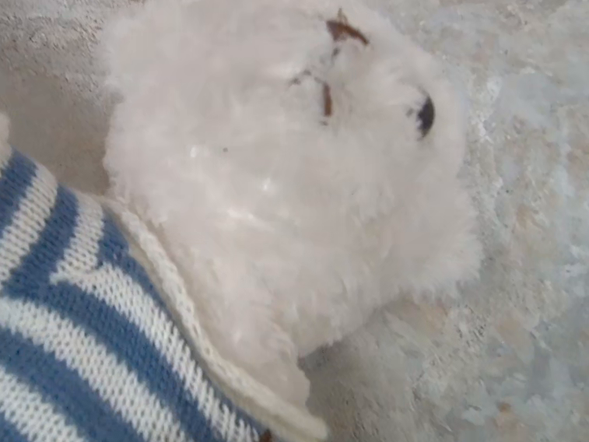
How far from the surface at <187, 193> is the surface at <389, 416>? around 4.9 inches
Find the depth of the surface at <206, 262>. around 5.4 inches
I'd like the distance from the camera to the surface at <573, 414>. around 9.1 inches
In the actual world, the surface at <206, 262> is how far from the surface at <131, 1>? around 7.2 inches
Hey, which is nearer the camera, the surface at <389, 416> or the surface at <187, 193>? the surface at <187, 193>
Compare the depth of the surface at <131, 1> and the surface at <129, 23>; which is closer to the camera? the surface at <129, 23>
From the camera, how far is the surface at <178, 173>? around 5.5 inches
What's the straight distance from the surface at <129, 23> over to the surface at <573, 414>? around 8.6 inches
